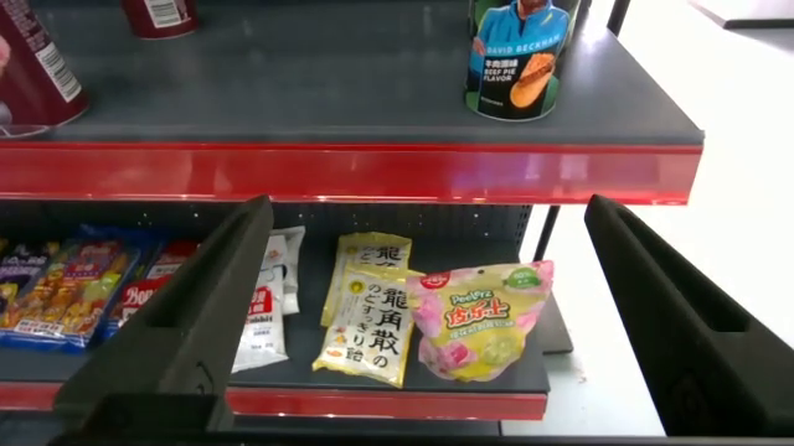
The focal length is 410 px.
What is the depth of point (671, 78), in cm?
218.6
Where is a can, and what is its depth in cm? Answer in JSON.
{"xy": [161, 19], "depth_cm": 39.9}
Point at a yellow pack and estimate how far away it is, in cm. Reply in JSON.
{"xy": [367, 336], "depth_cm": 60.7}
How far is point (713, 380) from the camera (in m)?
0.073
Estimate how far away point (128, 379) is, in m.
0.066
